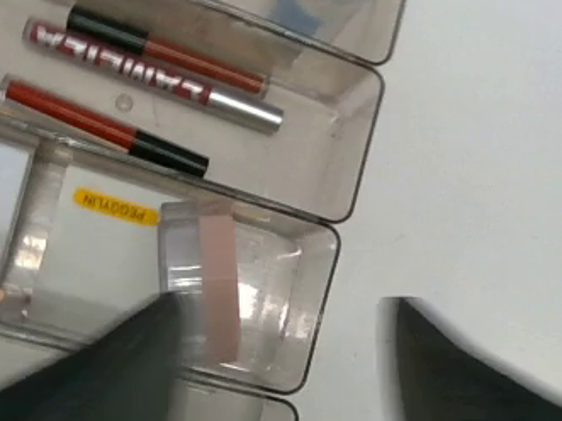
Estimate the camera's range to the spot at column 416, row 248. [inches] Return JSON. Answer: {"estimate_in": 14.5}
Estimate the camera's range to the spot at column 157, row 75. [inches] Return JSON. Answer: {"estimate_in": 13.1}
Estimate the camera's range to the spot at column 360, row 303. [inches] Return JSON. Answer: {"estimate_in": 14.1}
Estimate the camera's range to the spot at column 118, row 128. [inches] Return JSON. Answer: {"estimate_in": 12.8}
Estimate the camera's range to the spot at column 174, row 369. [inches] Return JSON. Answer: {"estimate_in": 5.7}
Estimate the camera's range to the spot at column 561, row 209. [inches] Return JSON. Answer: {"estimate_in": 15.6}
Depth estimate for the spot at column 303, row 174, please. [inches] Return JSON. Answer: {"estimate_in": 14.2}
